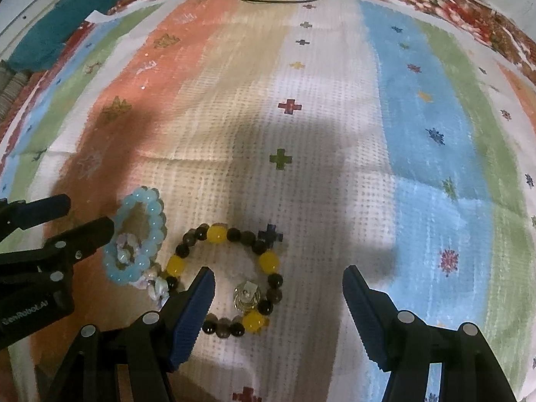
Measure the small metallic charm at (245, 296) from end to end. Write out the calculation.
Actual size ≈ 1.9 cm
Edge pixels: (238, 284), (254, 309)
Size in pixels = √((254 - 238)² + (309 - 284)²) = 30 px
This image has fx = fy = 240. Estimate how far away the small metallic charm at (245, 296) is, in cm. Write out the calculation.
Distance from the camera = focal length · actual size / size in pixels = 240 · 1.9 / 30 = 15.2 cm
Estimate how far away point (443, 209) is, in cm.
15.6
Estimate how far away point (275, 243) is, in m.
0.153
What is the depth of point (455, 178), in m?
0.166
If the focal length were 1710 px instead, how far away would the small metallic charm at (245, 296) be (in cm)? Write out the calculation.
Distance from the camera = focal length · actual size / size in pixels = 1710 · 1.9 / 30 = 108.3 cm
